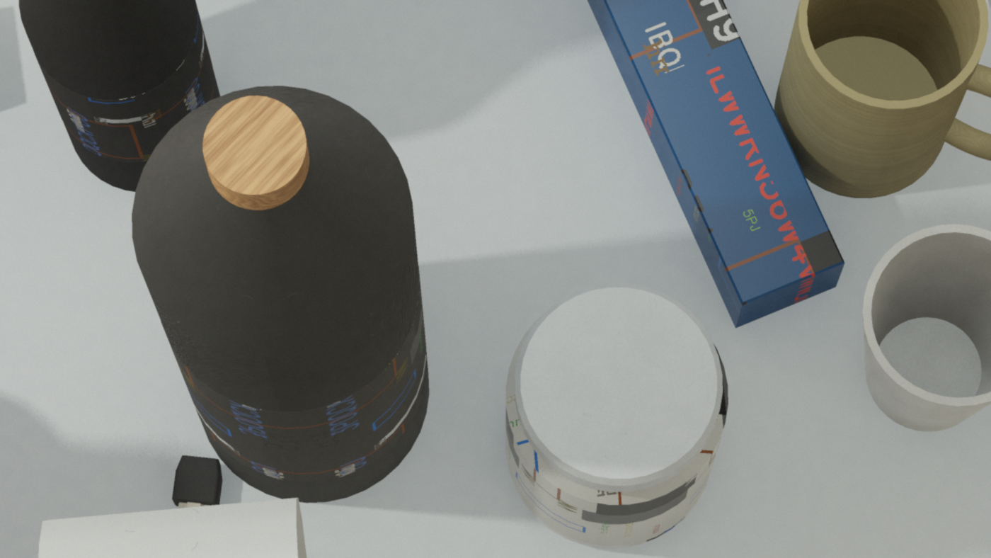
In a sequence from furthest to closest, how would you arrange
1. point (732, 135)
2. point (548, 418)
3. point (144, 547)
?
point (732, 135), point (548, 418), point (144, 547)

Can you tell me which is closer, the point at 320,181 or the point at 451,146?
the point at 320,181

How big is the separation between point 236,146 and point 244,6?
0.348 metres

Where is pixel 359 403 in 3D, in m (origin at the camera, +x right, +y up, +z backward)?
(-0.046, -0.042, -1.132)

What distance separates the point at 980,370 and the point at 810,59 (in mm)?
156

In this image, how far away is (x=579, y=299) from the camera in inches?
46.08

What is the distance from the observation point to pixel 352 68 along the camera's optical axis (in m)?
1.308

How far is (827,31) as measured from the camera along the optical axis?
1290mm

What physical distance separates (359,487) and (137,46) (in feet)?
0.661

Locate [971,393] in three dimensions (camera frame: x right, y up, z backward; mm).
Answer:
(179, -43, -1269)

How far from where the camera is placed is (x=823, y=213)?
129.2 cm

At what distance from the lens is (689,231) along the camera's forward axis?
1.290m

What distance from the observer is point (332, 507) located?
1.263 metres

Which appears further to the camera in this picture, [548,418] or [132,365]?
[132,365]

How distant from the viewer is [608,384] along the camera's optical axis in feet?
3.814

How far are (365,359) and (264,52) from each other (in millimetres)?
257

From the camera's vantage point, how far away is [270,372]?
1058 mm
